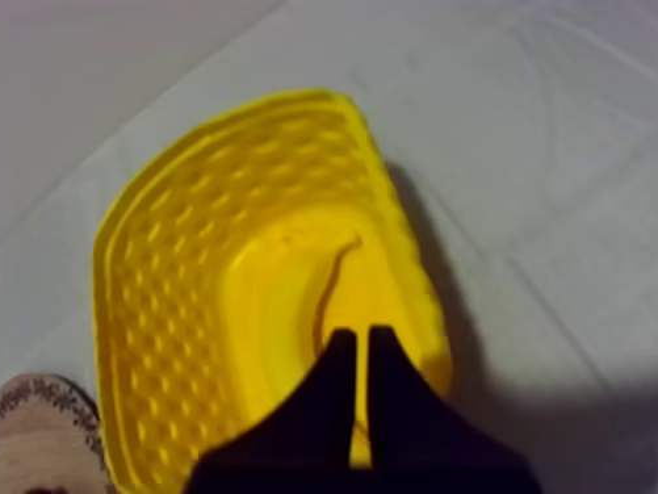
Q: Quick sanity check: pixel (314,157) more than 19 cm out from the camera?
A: Yep
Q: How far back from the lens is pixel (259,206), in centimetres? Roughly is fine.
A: 36 cm
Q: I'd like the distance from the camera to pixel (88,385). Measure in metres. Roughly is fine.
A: 0.40 m
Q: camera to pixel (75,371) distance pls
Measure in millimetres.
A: 417 mm
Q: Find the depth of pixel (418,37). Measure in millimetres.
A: 416 mm
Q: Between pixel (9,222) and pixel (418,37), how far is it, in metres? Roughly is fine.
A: 0.55 m
